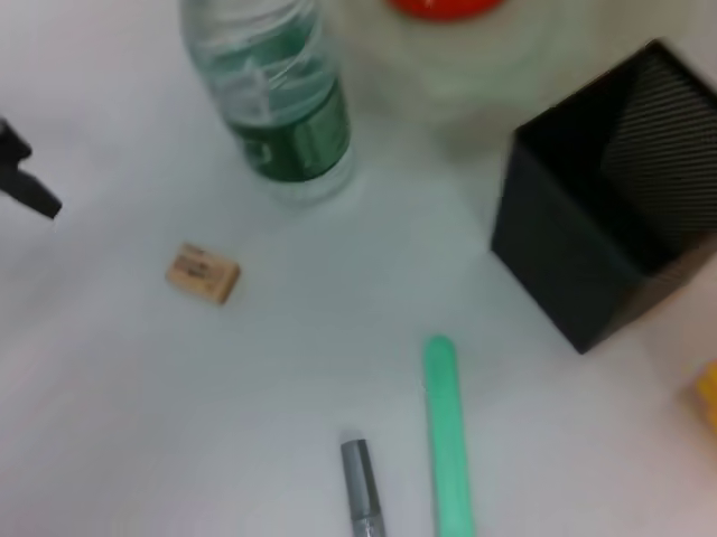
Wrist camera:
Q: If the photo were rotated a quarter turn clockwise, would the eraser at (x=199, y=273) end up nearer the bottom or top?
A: top
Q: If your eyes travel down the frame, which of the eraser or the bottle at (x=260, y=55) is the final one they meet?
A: the eraser
